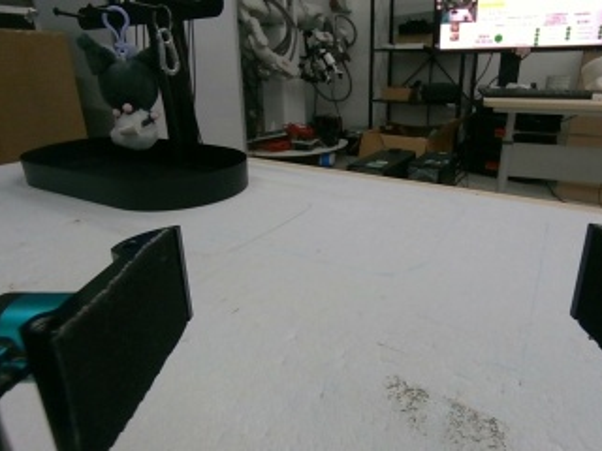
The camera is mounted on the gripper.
i need the depth for the surface at [516, 138]
Answer in centimetres. Return JSON.
Answer: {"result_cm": 255}
How far off is the surface at [503, 179] from the surface at [491, 23] (centimetres)? Return JSON.
Answer: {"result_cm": 63}
How far apart are the surface at [59, 207] and the surface at [279, 322] in real space, point to point (centimetres)? Return JSON.
Answer: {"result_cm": 30}
depth from camera for the surface at [493, 145]
Answer in centimetres. Return JSON.
Answer: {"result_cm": 265}
How distant is the surface at [516, 138] from the surface at [298, 305] (centimetres)? Return JSON.
Answer: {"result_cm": 277}
Who's closer to the camera, the surface at [59, 207] or the surface at [298, 305]? Return JSON.
Answer: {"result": "surface at [298, 305]"}
